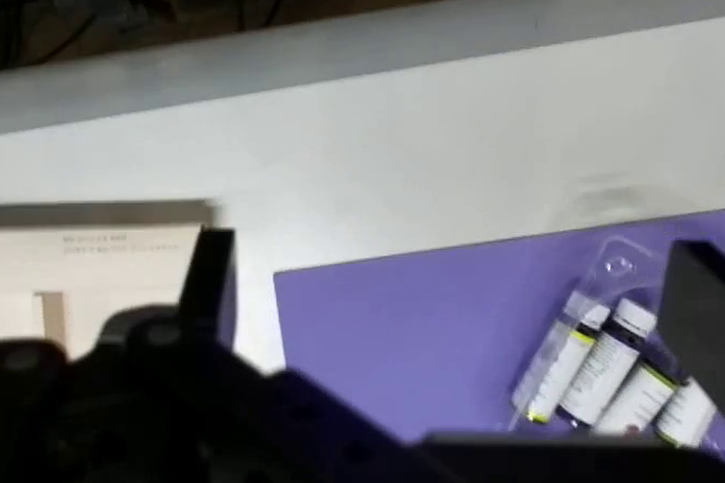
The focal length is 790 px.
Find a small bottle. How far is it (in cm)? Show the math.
Position in the image: (616, 351)
Opposite edges: (574, 422), (642, 305)
Size in pixels = sqrt((642 - 574)^2 + (422 - 305)^2) = 135 px
True size: about 7.8 cm
Depth = focal length * true size / size in pixels = 790 * 7.8 / 135 = 45.6 cm
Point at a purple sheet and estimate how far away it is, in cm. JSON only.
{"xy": [413, 329], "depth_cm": 47.1}
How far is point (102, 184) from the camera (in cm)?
45.5
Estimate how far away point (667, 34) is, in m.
0.45
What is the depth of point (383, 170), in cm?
45.6
